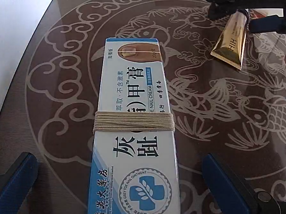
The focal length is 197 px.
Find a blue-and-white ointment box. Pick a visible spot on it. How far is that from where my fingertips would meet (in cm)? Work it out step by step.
Where the fingertips would meet: at (117, 149), depth ~ 13.1 cm
Blue-and-white ointment box: at (135, 145), depth ~ 9.5 cm
Ahead = object depth - fingertip depth = 9.5 - 13.1 = -3.6 cm
Right of the fingertips ~ 0.9 cm
Down from the fingertips ~ -1.1 cm
Distance = sqrt(ahead**2 + right**2 + down**2) = sqrt((-3.6)**2 + 0.9**2 + (-1.1)**2) = 3.9 cm
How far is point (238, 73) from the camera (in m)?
0.160
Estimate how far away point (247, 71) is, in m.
0.162
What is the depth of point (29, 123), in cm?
13.3
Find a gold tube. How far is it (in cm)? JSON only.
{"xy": [232, 43], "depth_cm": 17.2}
